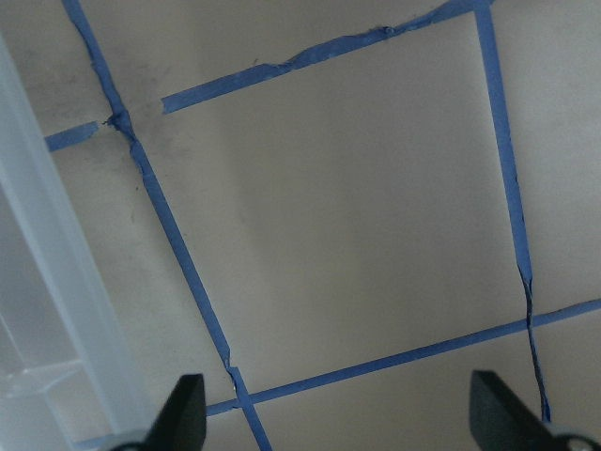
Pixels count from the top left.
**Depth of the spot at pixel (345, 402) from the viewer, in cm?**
~36.3cm

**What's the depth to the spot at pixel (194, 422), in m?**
~0.133m

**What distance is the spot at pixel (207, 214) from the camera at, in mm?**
~308mm

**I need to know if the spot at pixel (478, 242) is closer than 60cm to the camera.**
yep

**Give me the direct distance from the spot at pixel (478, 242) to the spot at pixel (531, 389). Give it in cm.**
~14.6cm

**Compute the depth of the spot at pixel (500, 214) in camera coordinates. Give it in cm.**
~31.2cm

